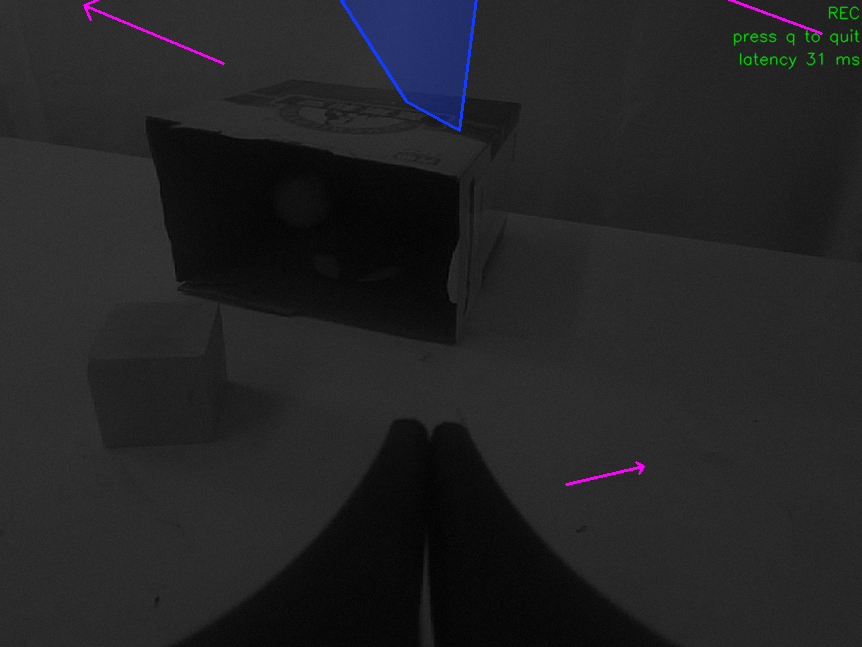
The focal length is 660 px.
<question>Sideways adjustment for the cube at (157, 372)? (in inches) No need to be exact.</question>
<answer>Left: 5 in.</answer>
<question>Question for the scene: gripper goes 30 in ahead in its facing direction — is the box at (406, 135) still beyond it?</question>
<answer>No.</answer>
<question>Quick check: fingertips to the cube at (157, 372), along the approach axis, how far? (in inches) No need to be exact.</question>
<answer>8 in.</answer>
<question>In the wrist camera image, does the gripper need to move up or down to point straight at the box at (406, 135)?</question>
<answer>Up.</answer>
